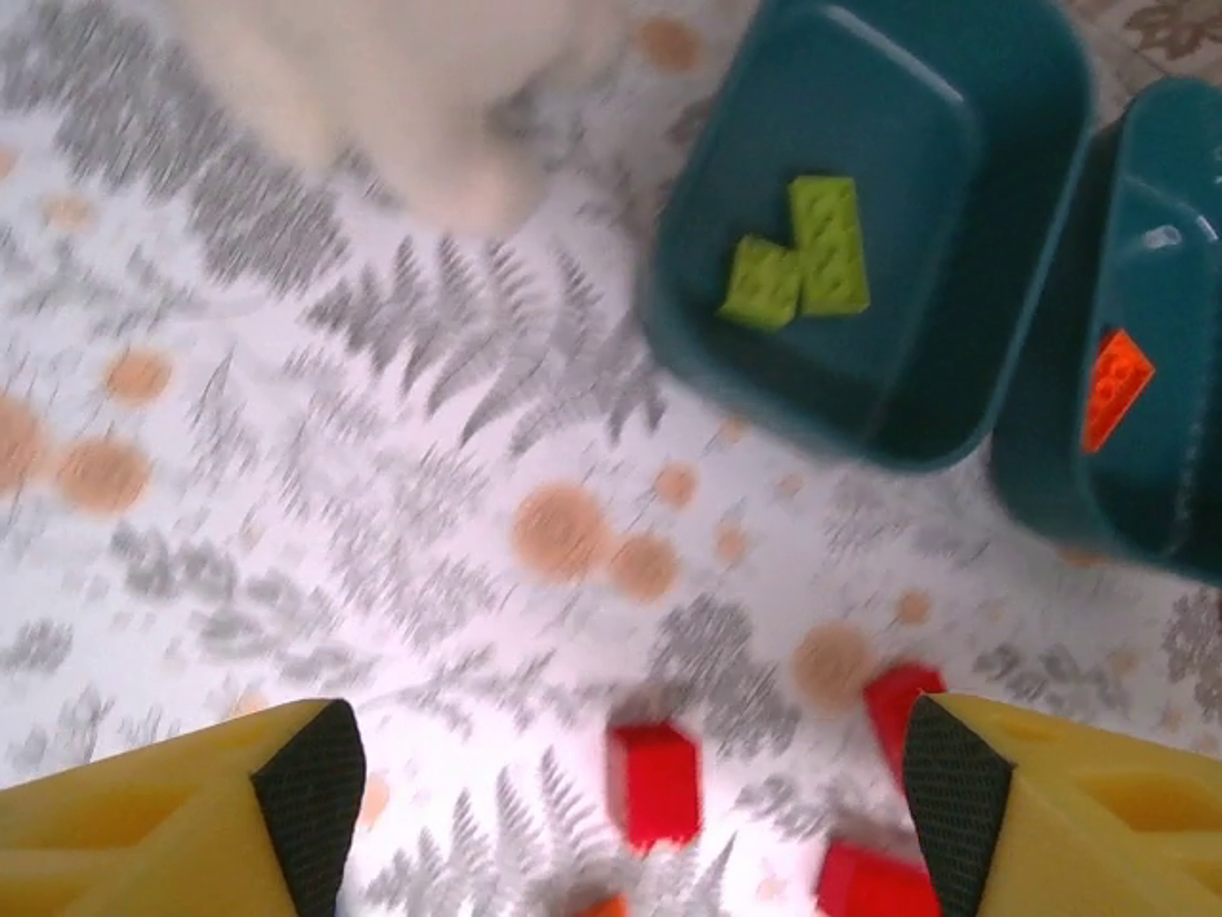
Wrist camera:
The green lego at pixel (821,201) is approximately 3 cm in width.
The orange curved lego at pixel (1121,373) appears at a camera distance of 40 cm.
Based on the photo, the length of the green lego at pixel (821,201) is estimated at 7 cm.
